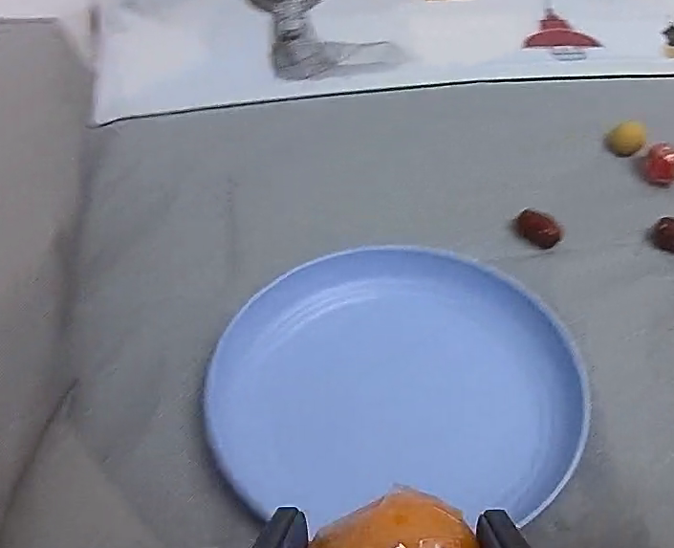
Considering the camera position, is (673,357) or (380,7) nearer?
(673,357)

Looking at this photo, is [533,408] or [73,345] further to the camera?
[73,345]

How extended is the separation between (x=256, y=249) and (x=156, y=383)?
118mm

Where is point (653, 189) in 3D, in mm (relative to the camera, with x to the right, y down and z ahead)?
(236, -68, 497)

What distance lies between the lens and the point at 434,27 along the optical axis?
644 millimetres

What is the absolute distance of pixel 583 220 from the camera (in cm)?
47.6

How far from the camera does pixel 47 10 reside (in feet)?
1.59

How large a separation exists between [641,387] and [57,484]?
12.55 inches

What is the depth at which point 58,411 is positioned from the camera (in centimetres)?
35.9

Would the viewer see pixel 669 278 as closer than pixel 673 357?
No

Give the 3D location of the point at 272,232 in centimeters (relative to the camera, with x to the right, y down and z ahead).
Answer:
(-4.3, -2.8, 47.8)

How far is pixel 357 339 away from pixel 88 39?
1.074ft

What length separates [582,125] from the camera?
21.74 inches

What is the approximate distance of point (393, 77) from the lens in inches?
23.79

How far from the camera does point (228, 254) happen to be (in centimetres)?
46.3

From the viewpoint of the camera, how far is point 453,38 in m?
0.64

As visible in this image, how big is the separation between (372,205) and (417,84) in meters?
0.16

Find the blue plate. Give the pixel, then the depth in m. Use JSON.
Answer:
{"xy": [320, 384], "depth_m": 0.382}
